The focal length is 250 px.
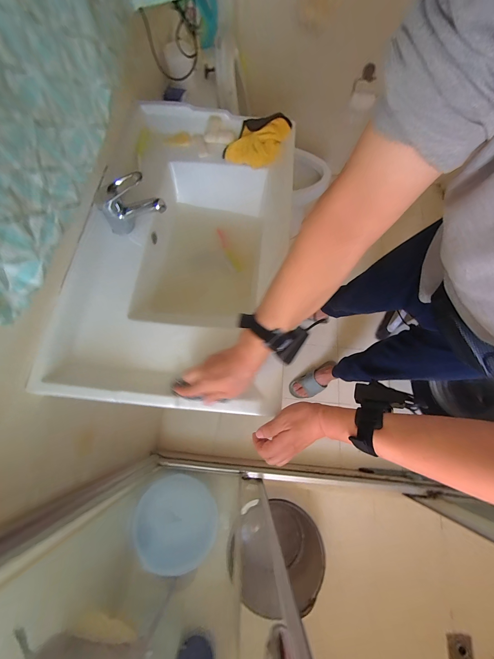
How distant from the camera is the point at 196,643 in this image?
2.888 ft

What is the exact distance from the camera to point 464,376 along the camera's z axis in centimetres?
57.0

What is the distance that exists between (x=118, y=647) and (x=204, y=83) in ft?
4.75

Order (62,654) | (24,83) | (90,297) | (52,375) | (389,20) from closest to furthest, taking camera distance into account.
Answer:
1. (24,83)
2. (62,654)
3. (52,375)
4. (90,297)
5. (389,20)

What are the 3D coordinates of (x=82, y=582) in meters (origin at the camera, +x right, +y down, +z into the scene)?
(-0.541, 0.835, 0.810)

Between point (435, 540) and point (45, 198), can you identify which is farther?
point (435, 540)

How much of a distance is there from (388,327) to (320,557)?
1136 mm

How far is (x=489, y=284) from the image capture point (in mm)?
258

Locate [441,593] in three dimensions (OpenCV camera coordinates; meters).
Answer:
(0.892, 1.208, 1.124)

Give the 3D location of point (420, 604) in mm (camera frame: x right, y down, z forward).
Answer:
(793, 1258, 1123)

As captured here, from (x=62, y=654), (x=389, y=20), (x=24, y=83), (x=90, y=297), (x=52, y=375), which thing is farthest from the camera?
(x=389, y=20)

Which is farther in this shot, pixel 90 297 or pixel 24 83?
pixel 90 297

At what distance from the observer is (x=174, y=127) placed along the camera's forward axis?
711mm

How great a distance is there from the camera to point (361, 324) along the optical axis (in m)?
1.38

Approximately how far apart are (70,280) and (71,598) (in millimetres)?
993

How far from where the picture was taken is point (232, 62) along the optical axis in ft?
2.95

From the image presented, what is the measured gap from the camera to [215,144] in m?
0.69

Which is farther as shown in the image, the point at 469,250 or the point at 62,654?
the point at 62,654

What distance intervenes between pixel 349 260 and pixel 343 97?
147.4cm

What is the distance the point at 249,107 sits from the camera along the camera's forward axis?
1148mm

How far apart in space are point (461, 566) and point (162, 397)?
65.01 inches

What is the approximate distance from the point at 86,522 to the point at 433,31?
88.0 cm

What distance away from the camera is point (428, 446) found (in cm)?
28.2
